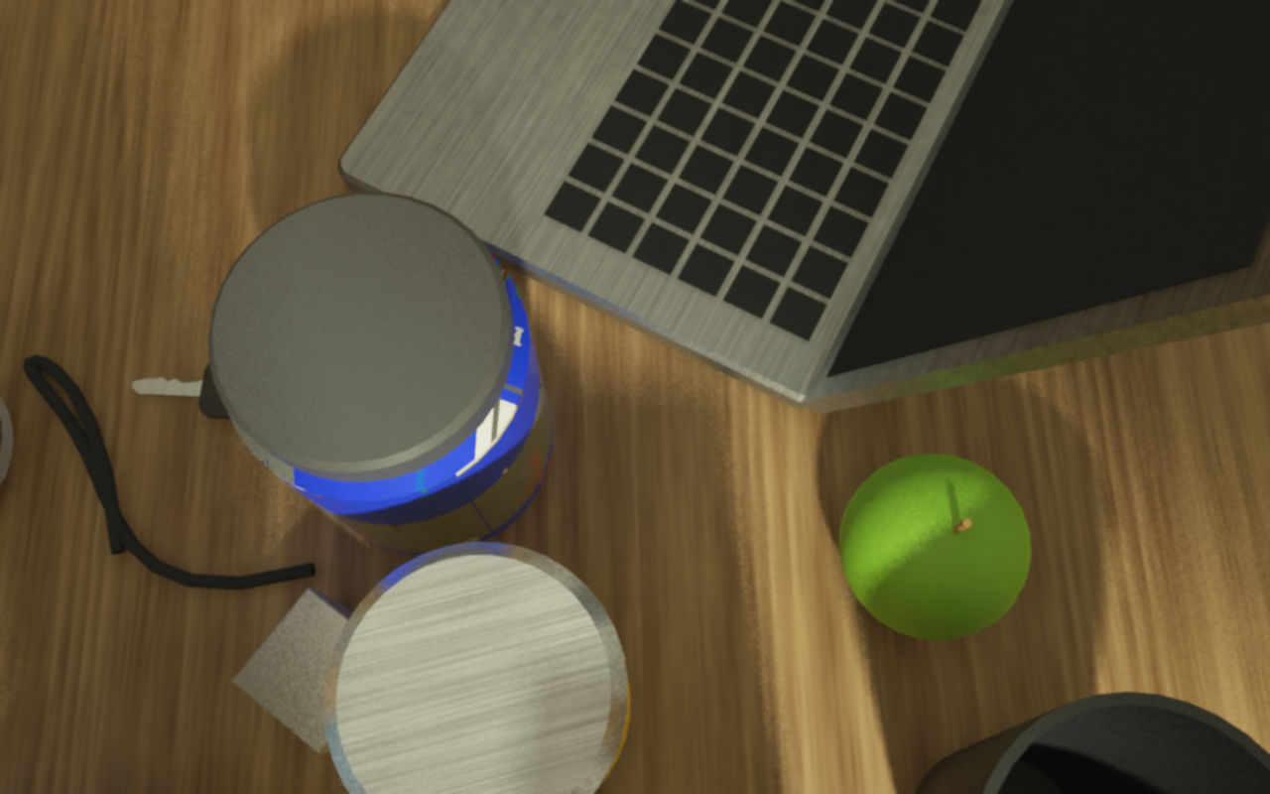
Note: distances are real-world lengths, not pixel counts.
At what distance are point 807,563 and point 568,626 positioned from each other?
13.8cm

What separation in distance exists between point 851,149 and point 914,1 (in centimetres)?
7.4

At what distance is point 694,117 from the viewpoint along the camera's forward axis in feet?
1.36

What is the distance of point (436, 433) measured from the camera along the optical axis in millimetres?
267

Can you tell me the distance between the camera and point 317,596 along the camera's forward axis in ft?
1.09

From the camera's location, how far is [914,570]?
32.0cm

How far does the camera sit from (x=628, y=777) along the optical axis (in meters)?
0.35

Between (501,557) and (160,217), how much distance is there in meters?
0.24

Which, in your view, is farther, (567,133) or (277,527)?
(567,133)

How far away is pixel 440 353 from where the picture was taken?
27.4cm

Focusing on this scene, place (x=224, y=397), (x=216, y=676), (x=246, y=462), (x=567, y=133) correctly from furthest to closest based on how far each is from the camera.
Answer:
1. (x=567, y=133)
2. (x=246, y=462)
3. (x=216, y=676)
4. (x=224, y=397)

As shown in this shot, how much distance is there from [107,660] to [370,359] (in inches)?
6.89

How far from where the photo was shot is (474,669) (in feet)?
0.83

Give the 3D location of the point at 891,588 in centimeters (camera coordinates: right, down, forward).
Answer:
(7.9, 5.9, 32.4)

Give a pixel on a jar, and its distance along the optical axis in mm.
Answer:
(385,370), 272 mm

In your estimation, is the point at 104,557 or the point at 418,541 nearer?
the point at 418,541

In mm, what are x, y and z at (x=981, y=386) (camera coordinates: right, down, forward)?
(129, -4, 392)

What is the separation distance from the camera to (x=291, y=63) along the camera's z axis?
1.433 ft
